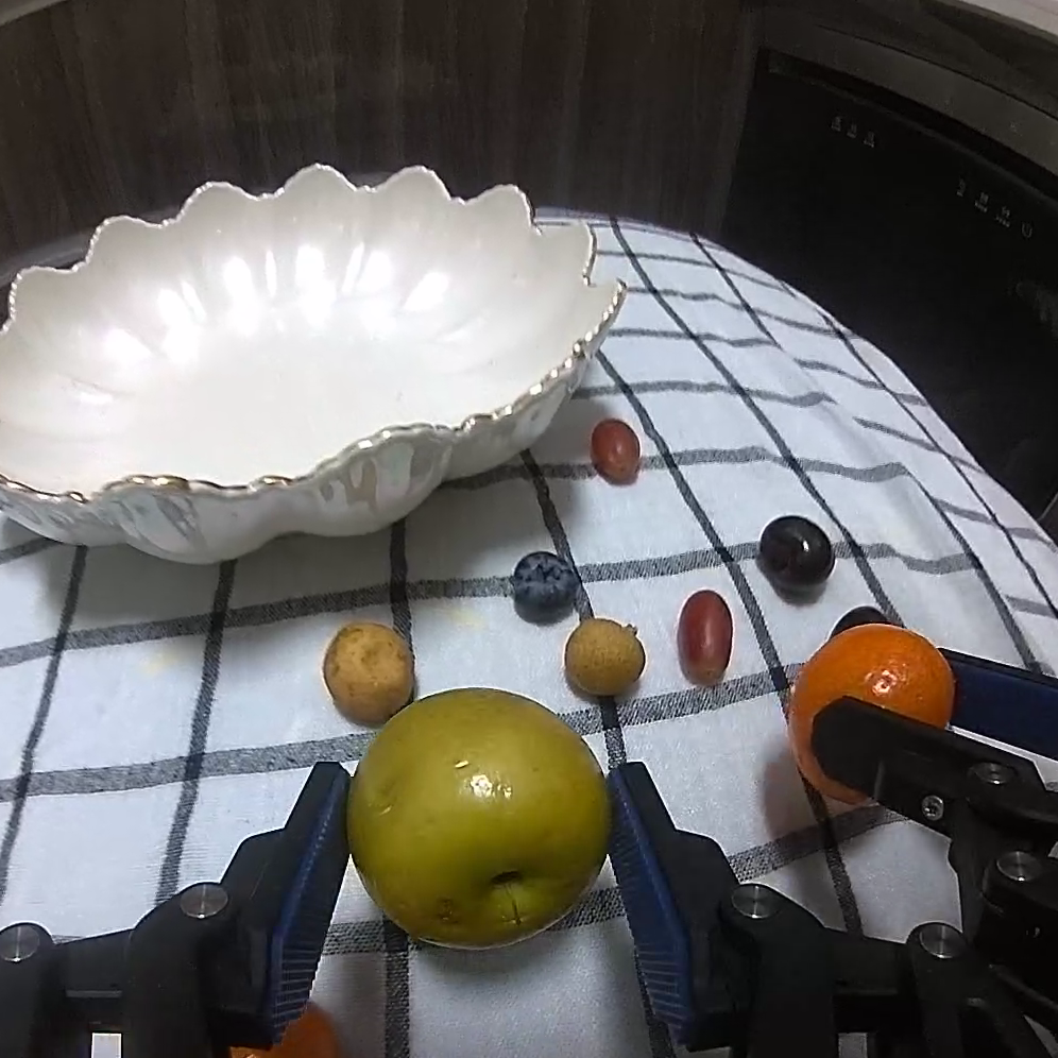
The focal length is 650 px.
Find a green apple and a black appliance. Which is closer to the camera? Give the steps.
Green apple: at (476, 798), depth ≈ 10.1 cm
Black appliance: at (949, 189), depth ≈ 38.3 cm
Compare the depths: 10.1 < 38.3
Closer to the camera: green apple
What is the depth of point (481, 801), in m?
0.101
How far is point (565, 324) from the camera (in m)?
0.242
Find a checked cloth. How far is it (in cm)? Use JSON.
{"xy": [39, 731], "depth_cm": 17.3}
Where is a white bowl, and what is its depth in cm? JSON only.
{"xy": [240, 371], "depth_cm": 28.4}
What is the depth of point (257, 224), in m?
0.307
